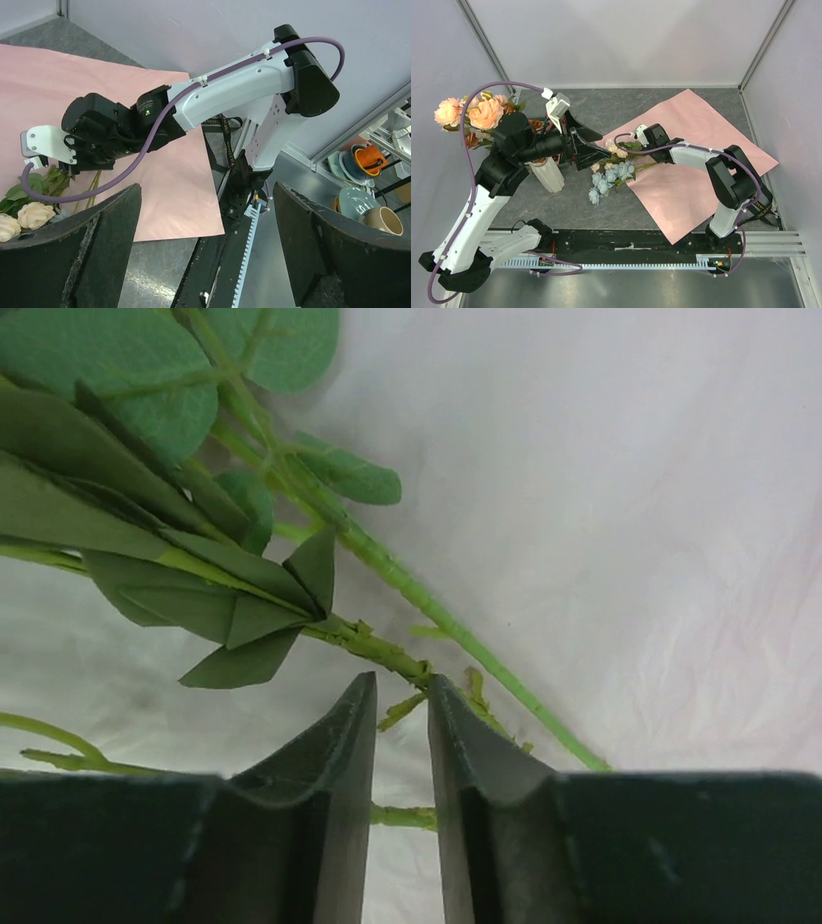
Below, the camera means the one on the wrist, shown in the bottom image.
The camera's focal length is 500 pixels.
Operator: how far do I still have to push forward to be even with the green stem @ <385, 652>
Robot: Roughly 0.7 centimeters
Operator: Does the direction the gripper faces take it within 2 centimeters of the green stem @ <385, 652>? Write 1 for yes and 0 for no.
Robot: 1
